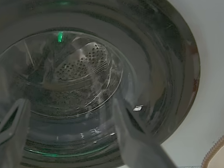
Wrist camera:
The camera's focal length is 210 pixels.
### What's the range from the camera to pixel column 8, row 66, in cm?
Pixel column 8, row 66 sits 37.3 centimeters from the camera.

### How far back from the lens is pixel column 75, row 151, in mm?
The estimated depth of pixel column 75, row 151 from the camera is 532 millimeters.

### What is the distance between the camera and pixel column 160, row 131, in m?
Pixel column 160, row 131 is at a depth of 0.488 meters.

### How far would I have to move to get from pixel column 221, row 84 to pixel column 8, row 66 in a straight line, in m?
The estimated distance from pixel column 8, row 66 to pixel column 221, row 84 is 0.453 meters.

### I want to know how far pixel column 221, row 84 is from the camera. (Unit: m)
From the lens, pixel column 221, row 84 is about 0.522 meters away.

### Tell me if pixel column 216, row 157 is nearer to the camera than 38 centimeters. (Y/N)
N

